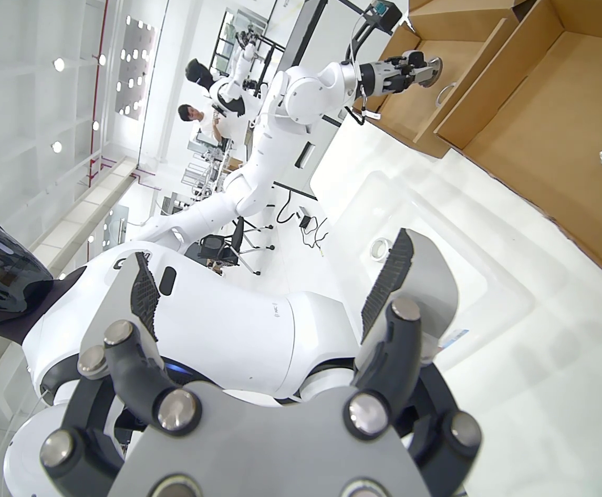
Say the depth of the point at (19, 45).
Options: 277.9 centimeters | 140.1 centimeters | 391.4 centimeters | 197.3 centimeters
277.9 centimeters

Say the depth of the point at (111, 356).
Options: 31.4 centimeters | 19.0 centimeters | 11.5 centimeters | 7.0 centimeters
7.0 centimeters

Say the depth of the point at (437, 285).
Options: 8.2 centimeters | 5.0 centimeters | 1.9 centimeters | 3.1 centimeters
8.2 centimeters

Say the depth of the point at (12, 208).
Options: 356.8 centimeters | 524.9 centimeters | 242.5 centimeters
356.8 centimeters

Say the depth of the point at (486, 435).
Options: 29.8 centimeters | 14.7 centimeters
29.8 centimeters

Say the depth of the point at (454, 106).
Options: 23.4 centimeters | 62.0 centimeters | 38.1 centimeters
38.1 centimeters

